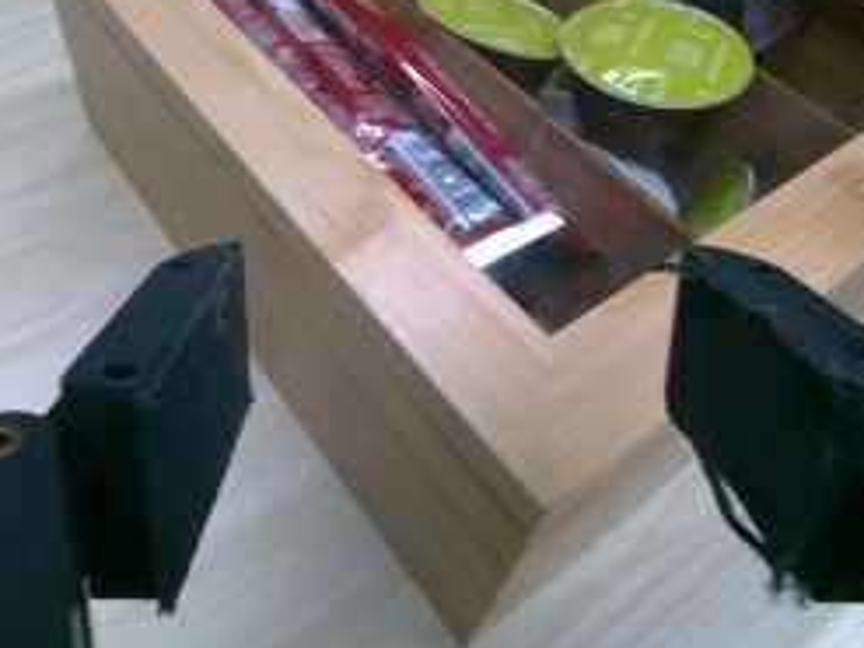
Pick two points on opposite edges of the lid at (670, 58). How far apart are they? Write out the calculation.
True size ≈ 5.2 cm
Endpoints: (569, 24), (748, 84)
Size in the image = √((748 - 569)² + (84 - 24)²) = 189 px
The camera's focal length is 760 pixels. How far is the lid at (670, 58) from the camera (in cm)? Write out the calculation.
Depth = focal length × true size / size in the image = 760 × 5.2 / 189 = 20.9 cm
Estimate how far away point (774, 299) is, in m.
0.084
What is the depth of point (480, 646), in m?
0.187
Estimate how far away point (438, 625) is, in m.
0.188
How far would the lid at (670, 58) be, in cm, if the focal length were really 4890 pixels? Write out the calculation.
Depth = focal length × true size / size in the image = 4890 × 5.2 / 189 = 134.5 cm
